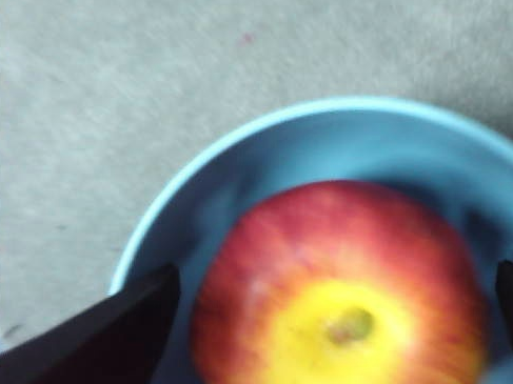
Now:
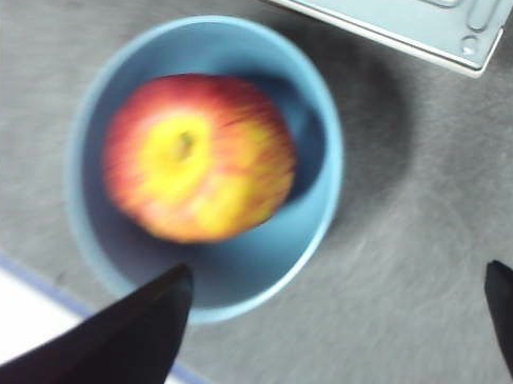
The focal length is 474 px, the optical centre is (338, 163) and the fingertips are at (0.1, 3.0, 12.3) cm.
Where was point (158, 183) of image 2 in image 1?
[289, 379]
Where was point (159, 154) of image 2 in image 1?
[311, 326]
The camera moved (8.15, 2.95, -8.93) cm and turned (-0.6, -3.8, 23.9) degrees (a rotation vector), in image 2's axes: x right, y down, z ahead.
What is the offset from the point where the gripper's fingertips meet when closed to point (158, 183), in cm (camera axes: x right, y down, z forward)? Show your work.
Same point in image 1: (289, 379)
Lens distortion: small
Without the rotation = (289, 379) rotated by (0.6, 3.8, -23.9) degrees = (410, 368)
Disparity in x = 410 − 158 = 252 px
Pixels from centre = 410 − 338 = 72 px
Depth = (focal length × move right − pixels from centre × move ahead) ÷ disparity = (474 × 8.15 − 72 × (-8.93)) ÷ 252 = (3863.1 − (-642.96)) ÷ 252 = 4506.06 ÷ 252 = 17.9 cm
Right of the camera = (x − centre x) × depth ÷ focal length = (158 − 338) × 17.9 ÷ 474 = -6.8 cm
Down from the camera = (y − centre y) × depth ÷ focal length = (183 − 163) × 17.9 ÷ 474 = 0.8 cm
Offset = (right, down, depth) − fingertips = (-6.8, 0.8, 17.9) − (0.1, 3.0, 12.3) = (-6.9, -2.2, 5.6) cm
Between the fingers? no
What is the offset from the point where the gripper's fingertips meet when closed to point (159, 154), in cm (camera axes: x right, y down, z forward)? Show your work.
Same point in image 1: (311, 326)
Lens distortion: small
Without the rotation = (311, 326) rotated by (0.6, 3.8, -23.9) degrees = (409, 312)
Disparity in x = 409 − 159 = 250 px
Pixels from centre = 409 − 338 = 71 px
Depth = (focal length × move right − pixels from centre × move ahead) ÷ disparity = (474 × 8.15 − 71 × (-8.93)) ÷ 250 = (3863.1 − (-634.03)) ÷ 250 = 4497.13 ÷ 250 = 18.0 cm
Right of the camera = (x − centre x) × depth ÷ focal length = (159 − 338) × 18.0 ÷ 474 = -6.8 cm
Down from the camera = (y − centre y) × depth ÷ focal length = (154 − 163) × 18.0 ÷ 474 = -0.3 cm
Offset = (right, down, depth) − fingertips = (-6.8, -0.3, 18.0) − (0.1, 3.0, 12.3) = (-6.9, -3.3, 5.7) cm
Between the fingers? no
